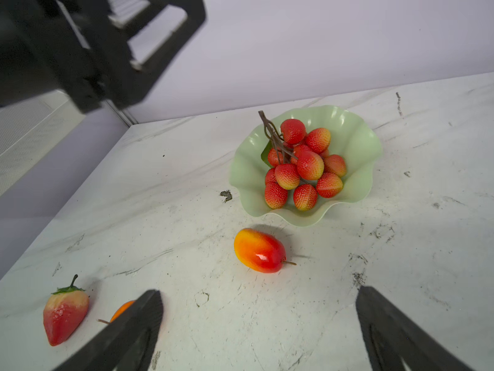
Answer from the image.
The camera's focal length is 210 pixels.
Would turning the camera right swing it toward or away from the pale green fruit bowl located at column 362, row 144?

Toward.

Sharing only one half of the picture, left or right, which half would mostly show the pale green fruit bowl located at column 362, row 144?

Right.

